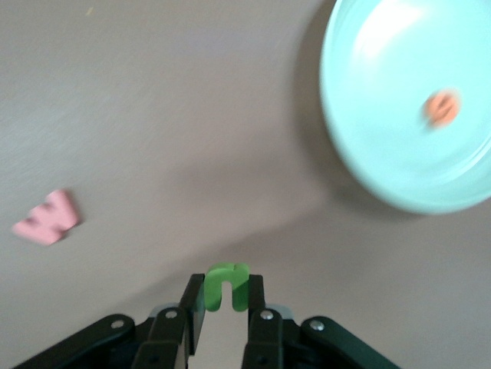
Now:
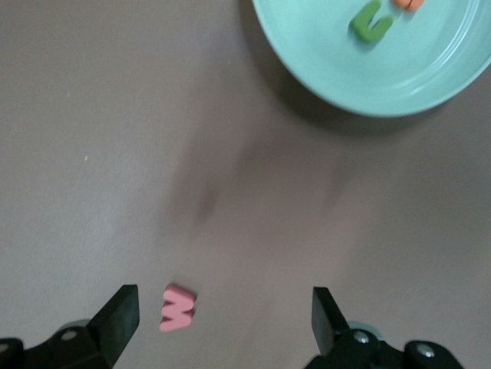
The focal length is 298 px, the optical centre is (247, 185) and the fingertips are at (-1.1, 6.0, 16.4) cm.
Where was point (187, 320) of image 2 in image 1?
[50, 240]
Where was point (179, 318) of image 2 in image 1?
[43, 231]
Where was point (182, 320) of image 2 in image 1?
[45, 235]
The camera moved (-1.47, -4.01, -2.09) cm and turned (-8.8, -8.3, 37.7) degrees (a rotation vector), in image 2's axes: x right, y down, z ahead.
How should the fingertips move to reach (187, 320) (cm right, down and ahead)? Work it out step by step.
In image 1: (50, 240)
Lens distortion: small
Corrected for the turn = (50, 240) rotated by (8.8, 8.3, -37.7) degrees = (162, 279)
Disparity in y = 279 - 320 = -41 px
Pixels from centre = 279 - 185 = 94 px
Depth = (focal length · move down - pixels from centre · move ahead) / disparity = (298 · (-4.01) - 94 · (-2.09)) / (-41) = (-1194.98 - (-196.46)) / (-41) = -998.52 / (-41) = 24.4 cm
Right of the camera = (x - centre x) · depth / focal length = (187 - 247) · 24.4 / 298 = -4.9 cm
Down from the camera = (y - centre y) · depth / focal length = (320 - 185) · 24.4 / 298 = 11.1 cm
Offset = (right, down, depth) - fingertips = (-4.9, 11.1, 24.4) - (-1.1, 6.0, 16.4) = (-3.8, 5.1, 8.0) cm
If I closed now, would that point be between the fingertips? no
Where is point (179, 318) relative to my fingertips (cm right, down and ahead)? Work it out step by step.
In image 1: (43, 231)
Lens distortion: small
Corrected for the turn = (43, 231) rotated by (8.8, 8.3, -37.7) degrees = (152, 276)
Disparity in y = 276 - 318 = -42 px
Pixels from centre = 276 - 185 = 91 px
Depth = (focal length · move down - pixels from centre · move ahead) / disparity = (298 · (-4.01) - 91 · (-2.09)) / (-42) = (-1194.98 - (-190.19)) / (-42) = -1004.79 / (-42) = 23.9 cm
Right of the camera = (x - centre x) · depth / focal length = (179 - 247) · 23.9 / 298 = -5.5 cm
Down from the camera = (y - centre y) · depth / focal length = (318 - 185) · 23.9 / 298 = 10.7 cm
Offset = (right, down, depth) - fingertips = (-5.5, 10.7, 23.9) - (-1.1, 6.0, 16.4) = (-4.4, 4.7, 7.5) cm
If I closed now, would that point be between the fingertips? no
